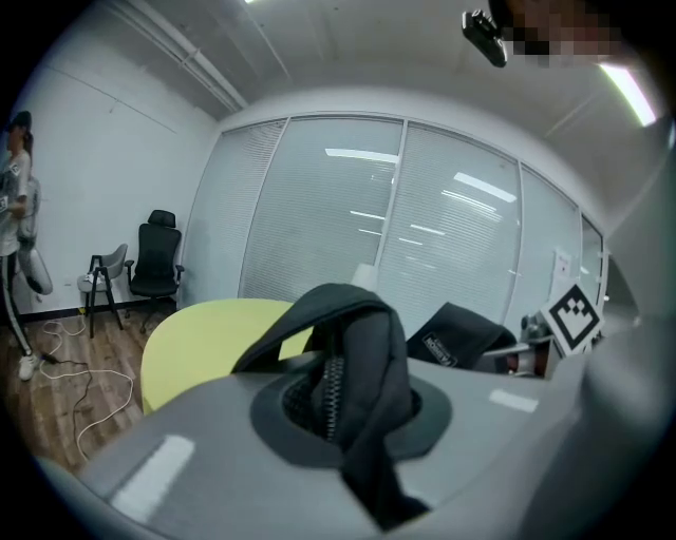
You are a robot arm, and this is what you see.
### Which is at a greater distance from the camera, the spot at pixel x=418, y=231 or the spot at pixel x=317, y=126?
the spot at pixel x=317, y=126

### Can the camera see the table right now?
yes

